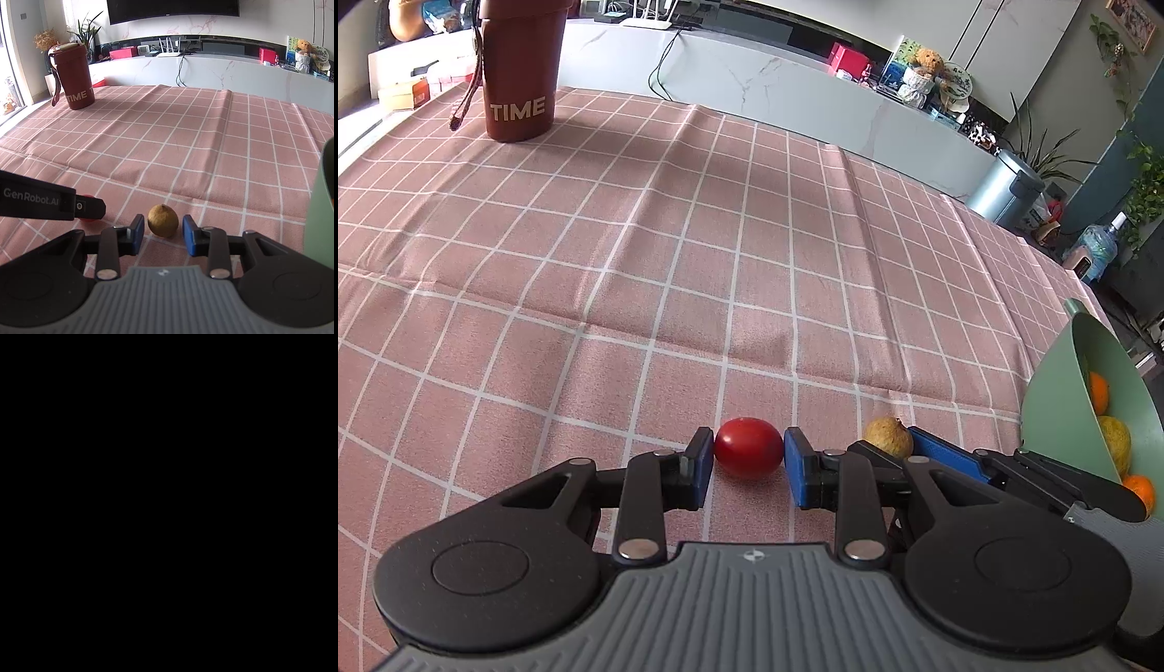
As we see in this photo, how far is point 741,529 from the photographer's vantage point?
0.496 feet

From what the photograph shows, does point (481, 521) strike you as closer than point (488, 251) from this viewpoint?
Yes

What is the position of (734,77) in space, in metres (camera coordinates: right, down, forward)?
(-0.068, -1.032, 1.229)

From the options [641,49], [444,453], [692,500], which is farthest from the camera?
[641,49]

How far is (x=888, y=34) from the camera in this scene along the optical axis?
47.03 inches

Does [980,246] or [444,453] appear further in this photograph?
[980,246]

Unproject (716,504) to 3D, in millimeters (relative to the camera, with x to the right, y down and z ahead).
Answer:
(-16, 68, 155)

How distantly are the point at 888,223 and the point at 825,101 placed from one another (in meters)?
1.288

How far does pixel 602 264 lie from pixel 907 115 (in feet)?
5.262

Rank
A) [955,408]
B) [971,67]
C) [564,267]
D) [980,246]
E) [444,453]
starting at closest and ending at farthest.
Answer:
[444,453]
[564,267]
[955,408]
[980,246]
[971,67]

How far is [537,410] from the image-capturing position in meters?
0.152

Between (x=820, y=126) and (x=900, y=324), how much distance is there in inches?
56.86

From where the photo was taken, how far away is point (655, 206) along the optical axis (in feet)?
0.833

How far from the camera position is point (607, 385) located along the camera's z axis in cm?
17.0

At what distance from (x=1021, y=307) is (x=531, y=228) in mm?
462

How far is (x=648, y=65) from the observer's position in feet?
3.830

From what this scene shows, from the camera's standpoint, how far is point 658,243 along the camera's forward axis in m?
0.234

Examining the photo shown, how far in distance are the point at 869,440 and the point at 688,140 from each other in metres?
0.308

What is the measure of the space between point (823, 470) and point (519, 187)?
0.904 feet

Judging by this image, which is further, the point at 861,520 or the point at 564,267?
the point at 564,267

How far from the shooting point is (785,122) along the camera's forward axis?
1381 millimetres

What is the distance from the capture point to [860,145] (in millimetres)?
1444

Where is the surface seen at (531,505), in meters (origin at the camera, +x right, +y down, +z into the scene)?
(-0.052, 0.038, 0.074)
